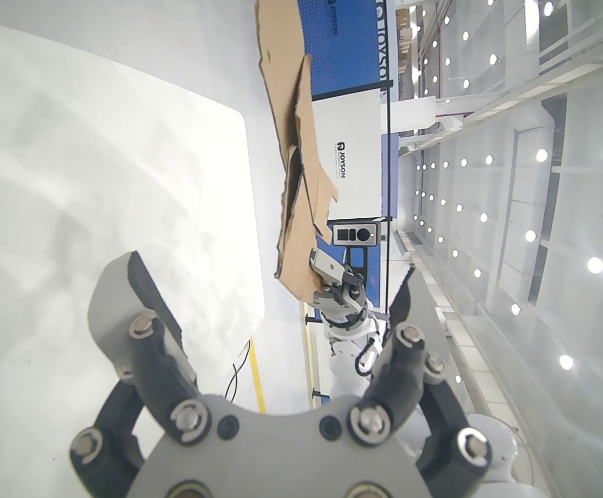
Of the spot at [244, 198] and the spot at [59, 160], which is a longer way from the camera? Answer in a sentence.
Of the spot at [244, 198] and the spot at [59, 160], the more distant from the viewpoint is the spot at [244, 198].

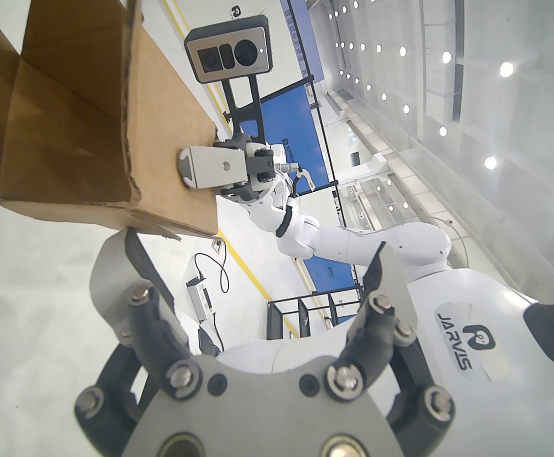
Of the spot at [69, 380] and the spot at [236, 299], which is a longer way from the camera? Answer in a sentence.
Of the spot at [69, 380] and the spot at [236, 299], the more distant from the viewpoint is the spot at [236, 299].

